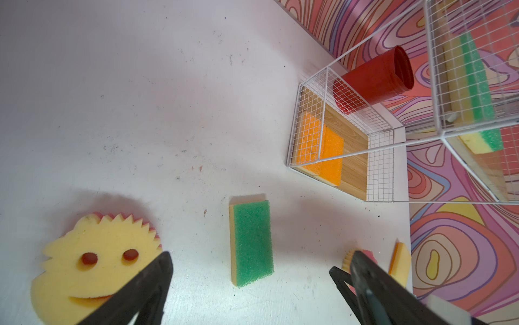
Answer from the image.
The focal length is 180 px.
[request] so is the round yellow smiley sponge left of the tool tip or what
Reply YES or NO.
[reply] YES
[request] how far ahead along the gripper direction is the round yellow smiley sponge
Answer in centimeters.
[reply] Approximately 5.7 cm.
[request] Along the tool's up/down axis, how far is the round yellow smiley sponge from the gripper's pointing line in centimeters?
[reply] Roughly 8.2 cm down.
